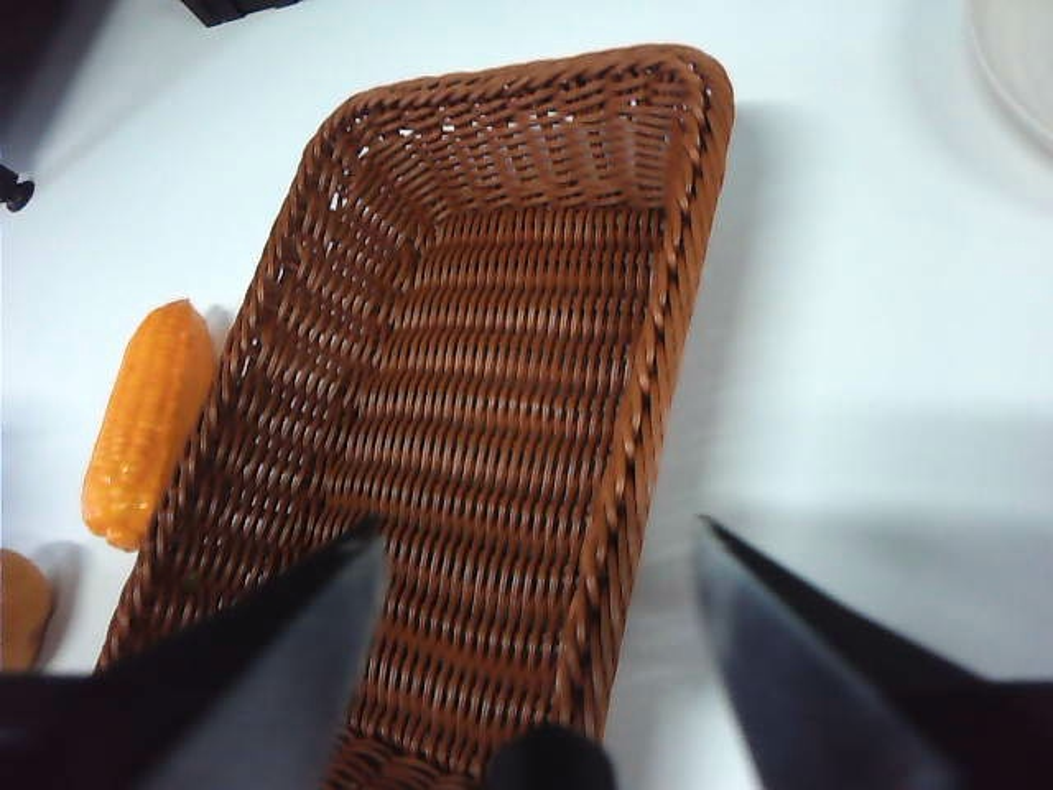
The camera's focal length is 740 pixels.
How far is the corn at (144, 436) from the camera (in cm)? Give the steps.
Real size ~ 12.8 cm
Edge pixels: (108, 540), (190, 305)
Apparent size = sqrt((190 - 108)**2 + (540 - 305)**2) = 249 px
Depth = focal length * real size / apparent size = 740 * 12.8 / 249 = 38.0 cm
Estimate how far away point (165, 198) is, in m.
0.505
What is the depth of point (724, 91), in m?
0.262
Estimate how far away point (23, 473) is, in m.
0.450
